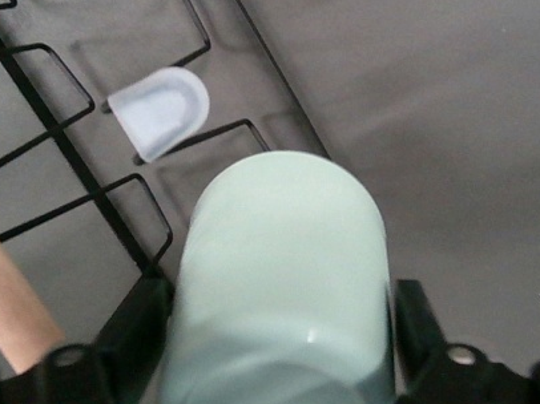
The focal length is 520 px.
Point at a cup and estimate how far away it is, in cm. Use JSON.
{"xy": [277, 356], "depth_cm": 11.5}
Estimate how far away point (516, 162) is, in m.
0.29
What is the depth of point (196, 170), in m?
0.30
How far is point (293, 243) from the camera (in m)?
0.14
